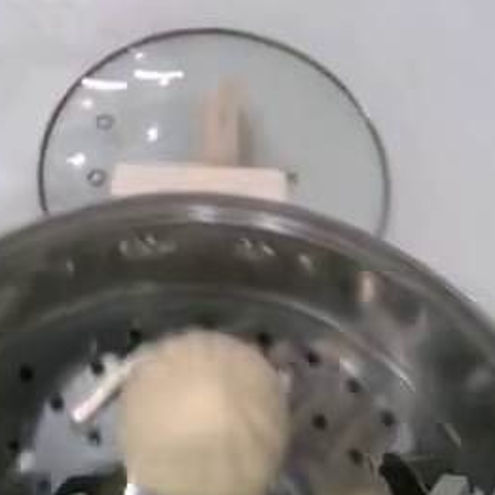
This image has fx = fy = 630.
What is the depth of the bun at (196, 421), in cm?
25.9
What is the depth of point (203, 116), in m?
0.50
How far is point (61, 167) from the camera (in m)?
0.50
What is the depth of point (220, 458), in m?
0.24
